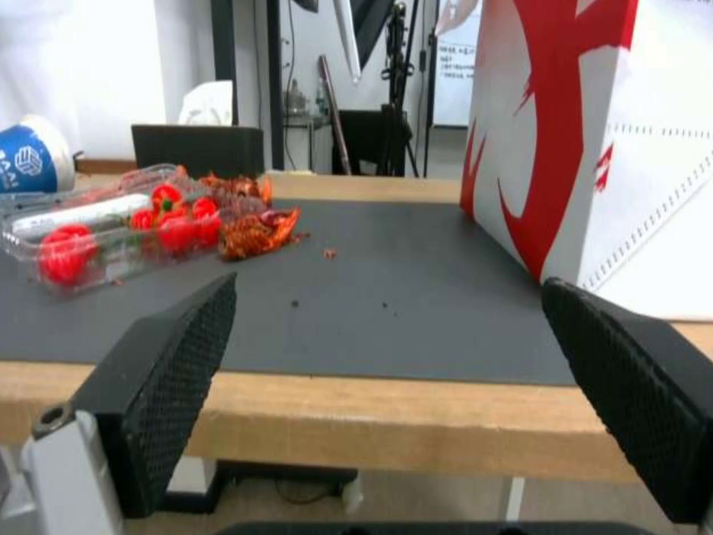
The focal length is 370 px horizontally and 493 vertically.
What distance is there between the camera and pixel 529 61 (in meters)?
0.290

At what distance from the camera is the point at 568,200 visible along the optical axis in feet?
0.830

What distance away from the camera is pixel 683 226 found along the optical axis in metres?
0.237

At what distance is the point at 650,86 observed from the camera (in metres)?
0.217

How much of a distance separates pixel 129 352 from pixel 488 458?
0.151 meters

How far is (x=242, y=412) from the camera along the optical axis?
0.581 ft

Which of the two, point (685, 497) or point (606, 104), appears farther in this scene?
point (606, 104)

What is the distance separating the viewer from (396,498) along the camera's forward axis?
1.096 metres

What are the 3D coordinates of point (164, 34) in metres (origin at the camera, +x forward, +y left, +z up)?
(0.786, 0.412, 0.375)

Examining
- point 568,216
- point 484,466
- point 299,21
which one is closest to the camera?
point 484,466

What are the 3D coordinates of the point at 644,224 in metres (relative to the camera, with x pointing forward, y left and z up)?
(0.235, -0.186, 0.021)

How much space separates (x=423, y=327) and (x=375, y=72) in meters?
2.662

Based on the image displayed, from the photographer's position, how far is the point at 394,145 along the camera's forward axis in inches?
83.55

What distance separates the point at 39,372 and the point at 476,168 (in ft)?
1.321

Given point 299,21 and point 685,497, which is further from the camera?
point 299,21

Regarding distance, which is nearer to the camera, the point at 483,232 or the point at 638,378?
the point at 638,378

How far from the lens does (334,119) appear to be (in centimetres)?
258.2

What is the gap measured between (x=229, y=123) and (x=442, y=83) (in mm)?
2010

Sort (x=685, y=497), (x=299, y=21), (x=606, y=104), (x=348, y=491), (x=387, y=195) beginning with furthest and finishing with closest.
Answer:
(x=299, y=21) > (x=348, y=491) > (x=387, y=195) > (x=606, y=104) > (x=685, y=497)

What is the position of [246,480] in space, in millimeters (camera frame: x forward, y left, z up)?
(1139, 340, -497)

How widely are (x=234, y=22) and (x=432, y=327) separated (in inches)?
38.97

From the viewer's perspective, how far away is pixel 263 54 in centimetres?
123.5

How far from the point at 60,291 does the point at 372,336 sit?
236mm
